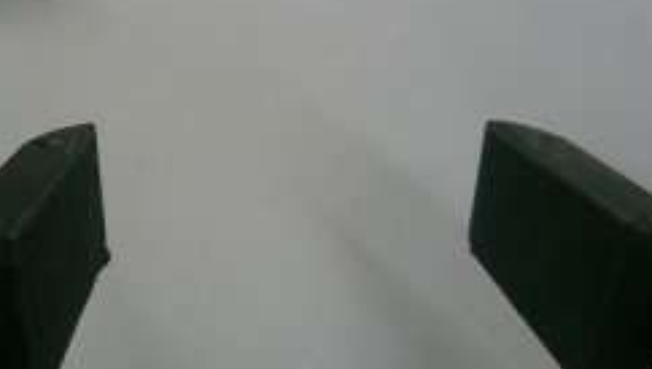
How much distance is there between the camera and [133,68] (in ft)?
0.72

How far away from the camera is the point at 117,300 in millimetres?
174

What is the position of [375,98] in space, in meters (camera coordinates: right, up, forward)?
(0.015, 0.027, 0.187)

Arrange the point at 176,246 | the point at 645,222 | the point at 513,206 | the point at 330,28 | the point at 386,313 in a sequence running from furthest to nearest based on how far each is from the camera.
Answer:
1. the point at 330,28
2. the point at 176,246
3. the point at 386,313
4. the point at 513,206
5. the point at 645,222

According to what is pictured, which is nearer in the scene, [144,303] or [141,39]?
[144,303]

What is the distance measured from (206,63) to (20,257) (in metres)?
0.16

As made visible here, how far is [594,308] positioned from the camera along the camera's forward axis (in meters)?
0.08

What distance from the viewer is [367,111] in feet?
0.61

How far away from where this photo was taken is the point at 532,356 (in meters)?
0.14

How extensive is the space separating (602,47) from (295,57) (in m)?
0.09

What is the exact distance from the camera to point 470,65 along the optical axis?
0.606ft

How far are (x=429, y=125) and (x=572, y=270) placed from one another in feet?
0.32

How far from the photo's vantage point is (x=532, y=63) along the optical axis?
0.18 metres

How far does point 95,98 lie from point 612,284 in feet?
0.63

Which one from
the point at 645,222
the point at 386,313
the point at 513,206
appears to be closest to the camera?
the point at 645,222

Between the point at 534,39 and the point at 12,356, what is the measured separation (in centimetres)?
16.6

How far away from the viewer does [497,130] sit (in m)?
0.10

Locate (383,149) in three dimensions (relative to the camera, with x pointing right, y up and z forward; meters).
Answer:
(0.016, 0.010, 0.178)

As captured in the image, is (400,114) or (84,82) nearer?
(400,114)

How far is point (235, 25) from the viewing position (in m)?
0.22

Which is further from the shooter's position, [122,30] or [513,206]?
[122,30]

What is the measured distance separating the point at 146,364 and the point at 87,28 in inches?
5.95

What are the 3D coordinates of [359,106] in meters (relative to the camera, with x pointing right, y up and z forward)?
(0.010, 0.025, 0.187)
